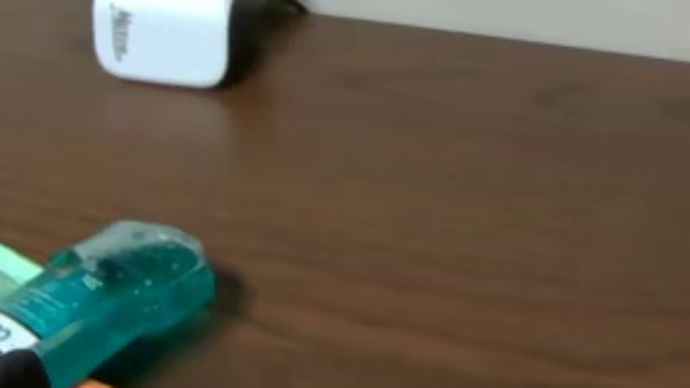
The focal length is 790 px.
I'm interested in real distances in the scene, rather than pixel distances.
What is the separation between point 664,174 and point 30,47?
41.7 cm

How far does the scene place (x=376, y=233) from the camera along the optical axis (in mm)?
389

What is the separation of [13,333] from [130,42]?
0.248 m

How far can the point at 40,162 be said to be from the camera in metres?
0.438

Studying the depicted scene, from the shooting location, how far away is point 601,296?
0.351m

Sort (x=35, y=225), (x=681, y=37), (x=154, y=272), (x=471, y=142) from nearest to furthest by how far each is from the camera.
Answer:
(x=154, y=272)
(x=35, y=225)
(x=471, y=142)
(x=681, y=37)

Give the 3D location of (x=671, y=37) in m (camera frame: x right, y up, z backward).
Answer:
(0.234, 0.111, -0.536)

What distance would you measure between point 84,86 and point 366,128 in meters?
0.179

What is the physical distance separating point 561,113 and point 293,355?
251 millimetres

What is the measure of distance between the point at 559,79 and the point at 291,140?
0.637 feet

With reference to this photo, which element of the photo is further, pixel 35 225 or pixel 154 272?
pixel 35 225

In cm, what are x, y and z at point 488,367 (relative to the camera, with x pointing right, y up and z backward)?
(5.9, -6.9, -32.0)

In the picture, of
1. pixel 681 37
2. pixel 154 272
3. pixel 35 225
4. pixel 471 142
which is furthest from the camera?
pixel 681 37

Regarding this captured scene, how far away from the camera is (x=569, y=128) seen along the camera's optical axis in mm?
469

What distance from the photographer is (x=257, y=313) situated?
346 mm

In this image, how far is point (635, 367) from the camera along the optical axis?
0.318m

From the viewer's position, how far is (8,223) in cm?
39.7

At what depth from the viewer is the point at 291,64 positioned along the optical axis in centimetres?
53.6

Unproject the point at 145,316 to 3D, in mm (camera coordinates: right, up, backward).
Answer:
(-72, -44, -309)

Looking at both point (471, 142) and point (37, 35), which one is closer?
point (471, 142)

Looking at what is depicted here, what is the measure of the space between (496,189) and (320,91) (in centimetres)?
14.2

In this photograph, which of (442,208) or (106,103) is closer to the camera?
(442,208)

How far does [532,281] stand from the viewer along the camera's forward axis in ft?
1.180
